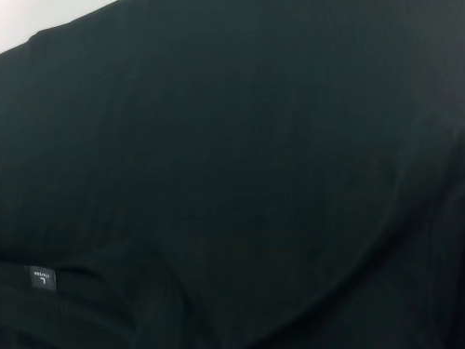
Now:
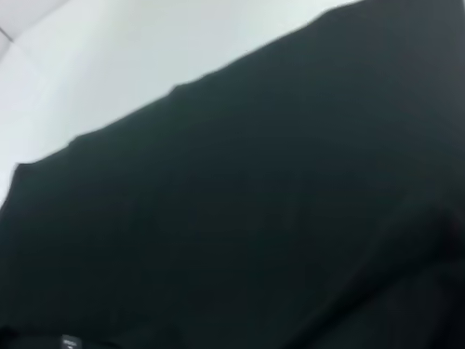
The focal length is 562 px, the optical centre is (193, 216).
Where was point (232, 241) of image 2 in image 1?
[202, 284]
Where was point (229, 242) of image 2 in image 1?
[199, 285]
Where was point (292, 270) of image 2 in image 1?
[282, 337]
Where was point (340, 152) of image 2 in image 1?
[343, 180]
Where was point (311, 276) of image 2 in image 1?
out of view
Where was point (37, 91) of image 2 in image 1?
out of view
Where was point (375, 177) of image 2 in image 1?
[390, 222]
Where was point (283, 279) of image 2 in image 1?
out of view
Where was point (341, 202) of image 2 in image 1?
[345, 250]
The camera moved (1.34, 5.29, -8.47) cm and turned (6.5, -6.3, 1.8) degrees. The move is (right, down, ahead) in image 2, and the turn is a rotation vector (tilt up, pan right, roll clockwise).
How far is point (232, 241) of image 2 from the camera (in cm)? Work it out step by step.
Match in image 1: (202, 284)
Lens distortion: small
Without the rotation = (202, 284) rotated by (-6.5, 6.3, -1.8) degrees = (268, 349)
Shift in y = 349 − 241 = 108 px
Pixels from centre = 349 − 216 = 133 px
Depth = (focal length × move down − pixels from centre × move ahead) / shift = (562 × 5.29 − 133 × (-8.47)) / 108 = (2972.98 − (-1126.51)) / 108 = 4099.49 / 108 = 38.0 cm
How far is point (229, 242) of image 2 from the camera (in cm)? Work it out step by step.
Match in image 1: (199, 285)
Lens distortion: small
Without the rotation = (199, 285) rotated by (-6.5, 6.3, -1.8) degrees = (265, 351)
Shift in y = 351 − 242 = 109 px
Pixels from centre = 351 − 216 = 135 px
Depth = (focal length × move down − pixels from centre × move ahead) / shift = (562 × 5.29 − 135 × (-8.47)) / 109 = (2972.98 − (-1143.45)) / 109 = 4116.43 / 109 = 37.8 cm
